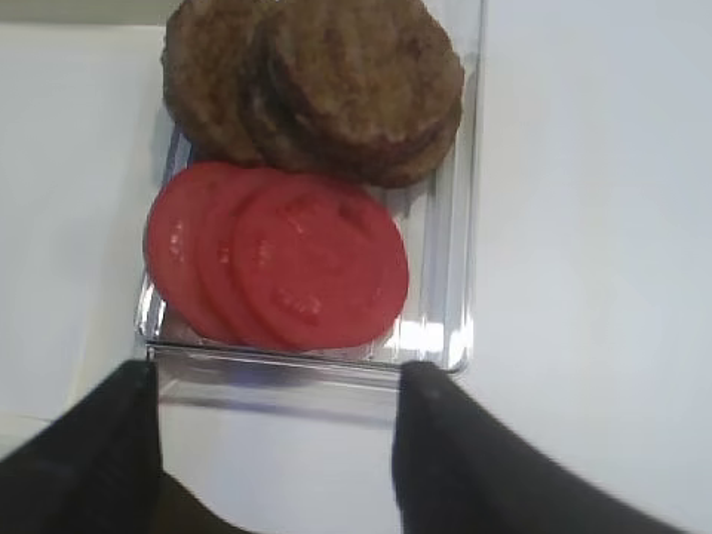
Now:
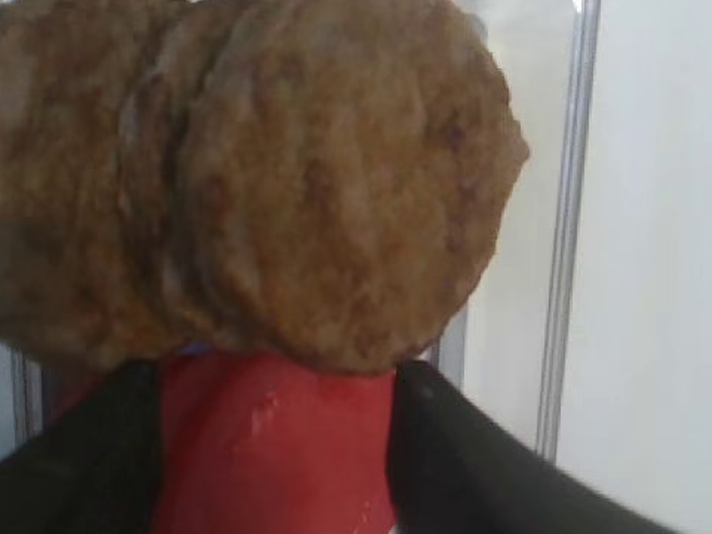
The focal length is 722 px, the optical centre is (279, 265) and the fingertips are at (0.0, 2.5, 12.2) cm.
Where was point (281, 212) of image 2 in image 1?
[310, 38]
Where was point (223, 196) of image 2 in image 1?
[282, 20]
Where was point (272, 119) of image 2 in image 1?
[309, 1]
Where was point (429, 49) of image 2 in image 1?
[397, 4]
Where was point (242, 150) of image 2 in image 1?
[293, 6]
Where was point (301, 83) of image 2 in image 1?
out of view
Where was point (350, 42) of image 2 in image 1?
out of view
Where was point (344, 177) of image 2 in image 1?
[348, 42]
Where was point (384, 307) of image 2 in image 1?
[367, 110]
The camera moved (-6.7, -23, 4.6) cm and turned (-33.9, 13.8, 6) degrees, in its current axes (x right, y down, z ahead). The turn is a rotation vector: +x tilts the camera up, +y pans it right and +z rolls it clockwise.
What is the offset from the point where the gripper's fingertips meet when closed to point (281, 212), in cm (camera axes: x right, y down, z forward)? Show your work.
Same point in image 1: (310, 38)
Lens distortion: small
Corrected for the turn = (310, 38) rotated by (33.9, -13.8, -6) degrees = (26, -652)
Shift in y = -652 - 212 = -864 px
Pixels from centre = -652 - 265 = -917 px
Depth = (focal length * move down - pixels from centre * move ahead) / shift = (722 * (-23) - (-917) * 4.6) / (-864) = (-16606 - (-4218.2)) / (-864) = -12387.8 / (-864) = 14.3 cm
Right of the camera = (x - centre x) * depth / focal length = (281 - 279) * 14.3 / 722 = 0.0 cm
Down from the camera = (y - centre y) * depth / focal length = (212 - 265) * 14.3 / 722 = -1.0 cm
From the fingertips = (right, down, depth) - fingertips = (0.0, -1.0, 14.3) - (0.0, 2.5, 12.2) = (0.0, -3.5, 2.1) cm
Would closing now pinch that exact spot? no
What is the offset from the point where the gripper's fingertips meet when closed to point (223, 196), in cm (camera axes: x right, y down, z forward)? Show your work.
Same point in image 1: (282, 20)
Lens distortion: small
Corrected for the turn = (282, 20) rotated by (33.9, -13.8, -6) degrees = (-27, -701)
Shift in y = -701 - 196 = -897 px
Pixels from centre = -701 - 265 = -966 px
Depth = (focal length * move down - pixels from centre * move ahead) / shift = (722 * (-23) - (-966) * 4.6) / (-897) = (-16606 - (-4443.6)) / (-897) = -12162.4 / (-897) = 13.6 cm
Right of the camera = (x - centre x) * depth / focal length = (223 - 279) * 13.6 / 722 = -1.1 cm
Down from the camera = (y - centre y) * depth / focal length = (196 - 265) * 13.6 / 722 = -1.3 cm
From the fingertips = (right, down, depth) - fingertips = (-1.1, -1.3, 13.6) - (0.0, 2.5, 12.2) = (-1.1, -3.8, 1.4) cm
Would closing now pinch that exact spot? no
